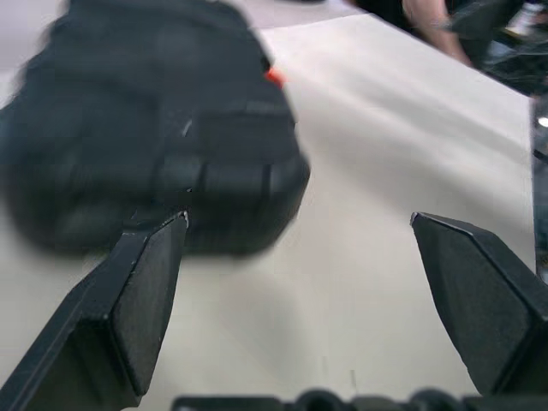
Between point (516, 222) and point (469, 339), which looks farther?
point (516, 222)

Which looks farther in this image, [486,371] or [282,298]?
[282,298]

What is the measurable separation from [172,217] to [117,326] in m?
0.038

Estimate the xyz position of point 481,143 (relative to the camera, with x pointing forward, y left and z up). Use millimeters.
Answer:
(388, -241, 74)

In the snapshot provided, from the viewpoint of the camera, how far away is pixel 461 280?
0.078 metres

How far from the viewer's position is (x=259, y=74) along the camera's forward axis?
0.687ft

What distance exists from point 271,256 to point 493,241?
0.398 ft

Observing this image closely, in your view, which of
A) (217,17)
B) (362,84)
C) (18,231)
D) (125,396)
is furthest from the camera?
(362,84)

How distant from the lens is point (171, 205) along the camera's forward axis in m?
0.137

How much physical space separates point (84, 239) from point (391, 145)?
0.267m

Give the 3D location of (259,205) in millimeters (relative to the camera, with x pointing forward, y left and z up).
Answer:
(148, 6, 1)

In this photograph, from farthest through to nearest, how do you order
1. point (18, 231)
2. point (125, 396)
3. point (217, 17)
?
point (217, 17)
point (18, 231)
point (125, 396)

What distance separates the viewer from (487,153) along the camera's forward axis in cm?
37.4

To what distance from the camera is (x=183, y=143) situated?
0.141 metres

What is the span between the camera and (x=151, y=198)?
133mm

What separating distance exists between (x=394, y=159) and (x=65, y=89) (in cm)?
25.0

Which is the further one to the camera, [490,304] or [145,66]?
[145,66]

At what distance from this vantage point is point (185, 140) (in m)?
0.143

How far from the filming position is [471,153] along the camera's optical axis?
0.361m

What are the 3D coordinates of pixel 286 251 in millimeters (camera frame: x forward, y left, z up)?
(189, -7, -25)

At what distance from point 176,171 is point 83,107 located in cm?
5.1

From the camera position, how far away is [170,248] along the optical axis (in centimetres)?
9.0
